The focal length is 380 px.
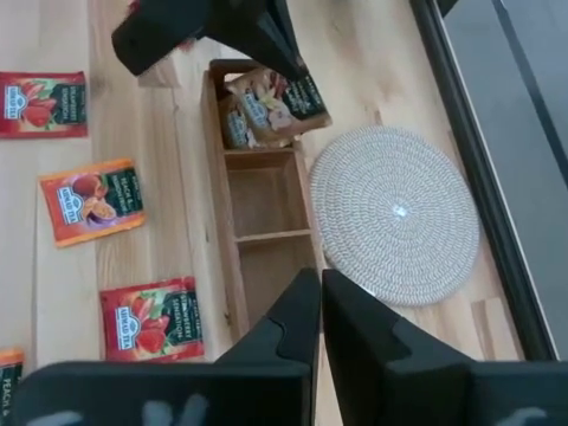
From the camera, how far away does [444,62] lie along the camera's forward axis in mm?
476

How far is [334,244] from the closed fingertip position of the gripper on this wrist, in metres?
0.262

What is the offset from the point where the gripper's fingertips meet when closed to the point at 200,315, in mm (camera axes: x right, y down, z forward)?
(-80, 67, 214)

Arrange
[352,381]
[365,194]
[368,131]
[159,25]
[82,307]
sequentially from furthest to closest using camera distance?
[368,131]
[365,194]
[82,307]
[159,25]
[352,381]

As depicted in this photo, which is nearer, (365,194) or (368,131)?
(365,194)

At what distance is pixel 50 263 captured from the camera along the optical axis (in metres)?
0.305

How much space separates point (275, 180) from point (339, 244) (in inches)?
3.42

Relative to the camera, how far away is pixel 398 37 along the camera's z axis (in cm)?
49.3

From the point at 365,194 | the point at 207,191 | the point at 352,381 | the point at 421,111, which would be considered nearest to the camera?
the point at 352,381

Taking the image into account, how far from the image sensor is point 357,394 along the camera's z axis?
0.073 meters

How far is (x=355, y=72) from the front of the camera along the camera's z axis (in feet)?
1.493

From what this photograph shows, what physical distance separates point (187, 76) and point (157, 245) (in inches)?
7.06

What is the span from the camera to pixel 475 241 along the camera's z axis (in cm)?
41.3

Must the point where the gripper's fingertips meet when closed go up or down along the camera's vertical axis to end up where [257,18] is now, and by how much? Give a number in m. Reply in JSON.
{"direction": "up", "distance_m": 0.149}

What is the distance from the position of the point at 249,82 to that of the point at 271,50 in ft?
0.201

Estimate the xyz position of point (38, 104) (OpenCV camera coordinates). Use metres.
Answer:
(-0.219, -0.096, 0.338)

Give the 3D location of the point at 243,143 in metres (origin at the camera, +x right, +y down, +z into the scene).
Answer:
(-0.037, -0.063, 0.349)

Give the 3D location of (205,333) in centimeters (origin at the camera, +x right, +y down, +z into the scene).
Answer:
(-6.6, 10.0, 31.9)

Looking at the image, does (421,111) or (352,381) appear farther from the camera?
(421,111)

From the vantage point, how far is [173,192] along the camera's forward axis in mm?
351

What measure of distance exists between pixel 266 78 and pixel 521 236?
5.105 ft

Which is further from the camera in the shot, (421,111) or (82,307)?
(421,111)

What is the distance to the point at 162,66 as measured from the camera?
1.277 feet

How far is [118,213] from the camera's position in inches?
12.96

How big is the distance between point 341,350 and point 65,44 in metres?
0.410

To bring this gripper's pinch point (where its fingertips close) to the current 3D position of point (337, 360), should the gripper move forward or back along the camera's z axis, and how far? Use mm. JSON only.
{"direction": "back", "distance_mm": 22}

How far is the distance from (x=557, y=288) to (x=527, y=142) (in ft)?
2.121
